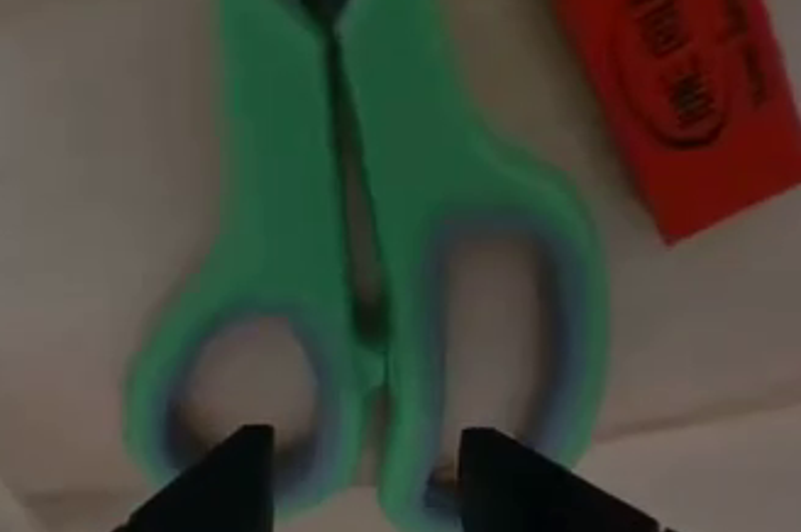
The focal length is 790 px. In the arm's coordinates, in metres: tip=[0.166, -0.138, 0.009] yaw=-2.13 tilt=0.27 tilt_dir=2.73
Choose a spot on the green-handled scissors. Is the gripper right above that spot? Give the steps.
Green-handled scissors: at (347, 250)
Where the gripper would land: (360, 361)
Gap right in the picture ≈ -0.003 m
Gap up in the picture ≈ 0.020 m
Picture right, in the arm's axes = (cos(yaw), sin(yaw)) = (cos(-2.13), sin(-2.13)) = (-0.531, -0.848)
Picture up, in the arm's axes = (-sin(yaw), cos(yaw)) = (0.848, -0.531)
Move = gap right * picture right + gap up * picture up = -0.003 * (-0.531, -0.848) + 0.020 * (0.848, -0.531) = (0.019, -0.008) m
New position = tip + move = (0.166, -0.138) + (0.019, -0.008) = (0.185, -0.146) m
Distance to move = sqrt(0.019^2 + (-0.008)^2) = 0.021 m
Lined up (within 0.02 m)? 0.021 >= 0.02, so no
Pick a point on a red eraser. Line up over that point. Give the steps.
Red eraser: at (665, 42)
Where the gripper would land: (360, 361)
Gap right in the picture ≈ 0.036 m
Gap up in the picture ≈ 0.051 m
Picture right, in the arm's axes = (cos(yaw), sin(yaw)) = (cos(-2.13), sin(-2.13)) = (-0.531, -0.848)
Picture up, in the arm's axes = (-sin(yaw), cos(yaw)) = (0.848, -0.531)
Move = gap right * picture right + gap up * picture up = 0.036 * (-0.531, -0.848) + 0.051 * (0.848, -0.531) = (0.024, -0.058) m
New position = tip + move = (0.166, -0.138) + (0.024, -0.058) = (0.190, -0.196) m
Distance to move = sqrt(0.024^2 + (-0.058)^2) = 0.063 m
Already lined up (within 0.02 m)? 0.063 >= 0.02, so no
